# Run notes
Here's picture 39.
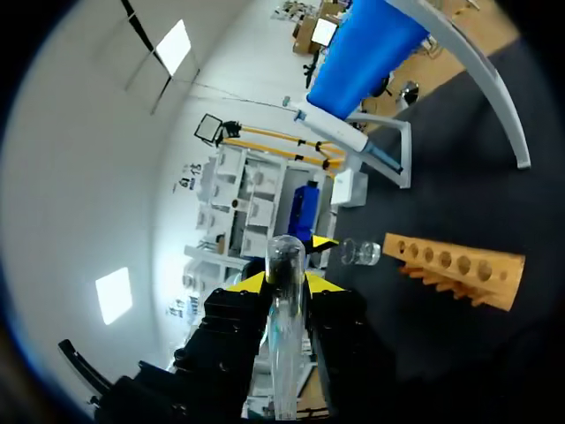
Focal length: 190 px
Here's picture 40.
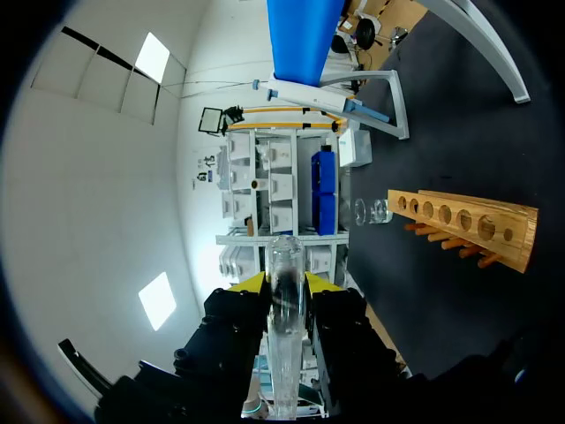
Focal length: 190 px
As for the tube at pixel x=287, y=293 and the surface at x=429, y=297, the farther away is the surface at x=429, y=297.
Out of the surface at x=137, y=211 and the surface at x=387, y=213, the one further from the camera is the surface at x=137, y=211.
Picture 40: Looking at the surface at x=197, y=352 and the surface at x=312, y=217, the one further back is the surface at x=312, y=217.
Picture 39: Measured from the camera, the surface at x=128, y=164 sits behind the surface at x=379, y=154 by 4 feet.
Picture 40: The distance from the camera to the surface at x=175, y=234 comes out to 8 feet.
